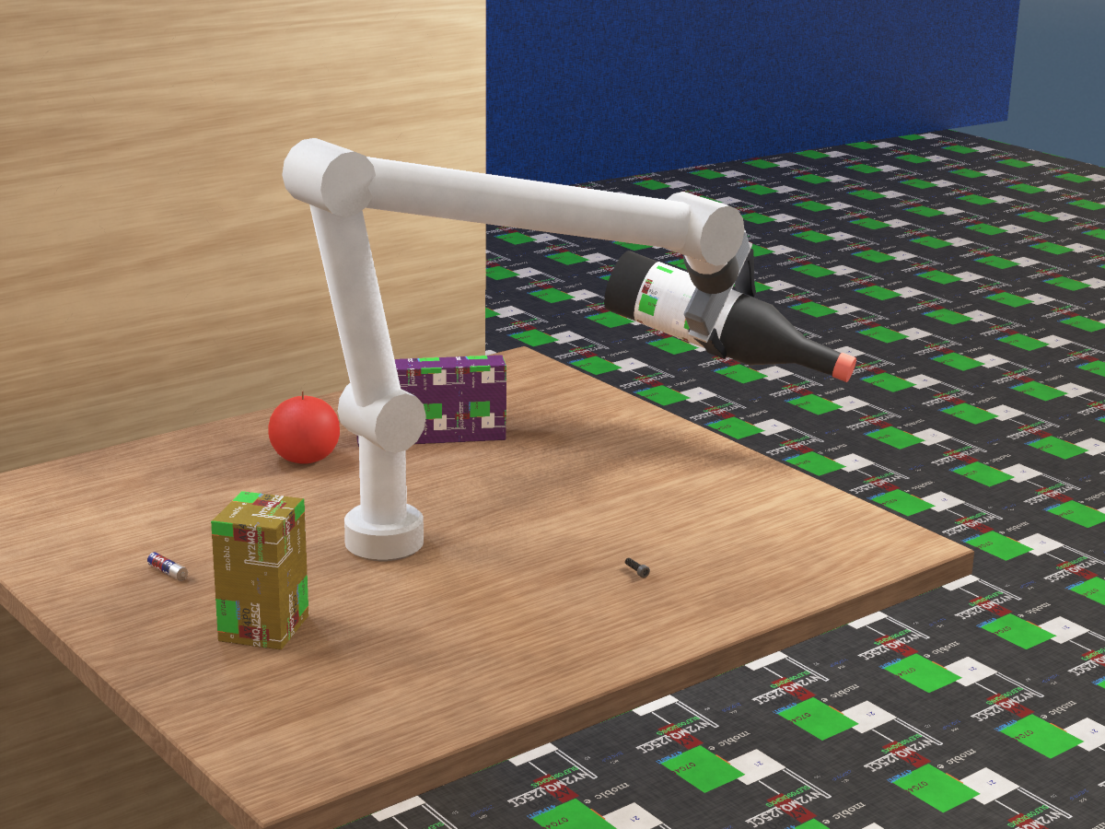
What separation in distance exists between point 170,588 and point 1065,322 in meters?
3.49

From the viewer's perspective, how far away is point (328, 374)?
8.079 ft

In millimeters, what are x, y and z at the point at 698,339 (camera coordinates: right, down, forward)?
(162, -83, 2057)

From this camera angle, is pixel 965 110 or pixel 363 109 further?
pixel 965 110

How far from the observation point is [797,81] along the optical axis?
648.1cm

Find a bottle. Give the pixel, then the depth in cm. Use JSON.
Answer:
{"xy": [735, 325], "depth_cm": 213.9}

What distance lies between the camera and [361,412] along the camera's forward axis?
1.85 m

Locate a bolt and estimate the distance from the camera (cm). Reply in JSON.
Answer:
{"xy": [638, 567], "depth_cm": 186.9}

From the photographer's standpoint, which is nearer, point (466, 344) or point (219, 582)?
point (219, 582)

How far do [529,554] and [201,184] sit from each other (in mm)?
680

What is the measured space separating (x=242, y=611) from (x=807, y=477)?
710 mm

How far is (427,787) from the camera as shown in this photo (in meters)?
1.55

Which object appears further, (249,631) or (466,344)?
(466,344)

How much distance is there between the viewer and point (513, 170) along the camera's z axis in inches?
234.88

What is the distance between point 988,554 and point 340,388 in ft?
5.16

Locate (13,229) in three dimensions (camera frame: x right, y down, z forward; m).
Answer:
(-0.621, -0.213, 2.129)

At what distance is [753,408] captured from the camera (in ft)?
13.92

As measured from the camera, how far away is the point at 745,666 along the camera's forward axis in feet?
10.27

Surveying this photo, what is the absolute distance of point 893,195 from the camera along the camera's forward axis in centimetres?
602.9
